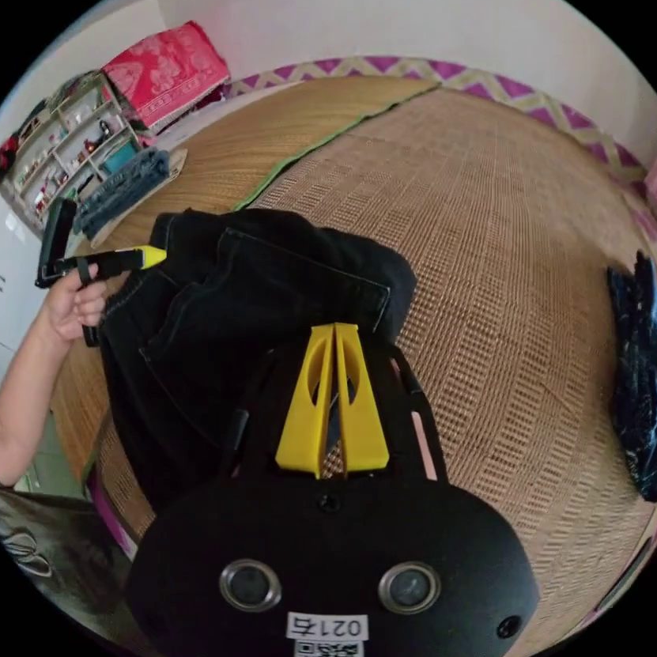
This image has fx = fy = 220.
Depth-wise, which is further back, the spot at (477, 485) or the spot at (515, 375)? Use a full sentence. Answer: Of the spot at (477, 485) and the spot at (515, 375), the one with the larger depth is the spot at (515, 375).
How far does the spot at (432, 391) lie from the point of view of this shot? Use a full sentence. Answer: Relative to the camera, the spot at (432, 391) sits at a depth of 0.273 meters.
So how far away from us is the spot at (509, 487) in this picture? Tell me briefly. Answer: The spot at (509, 487) is at a depth of 0.198 meters.
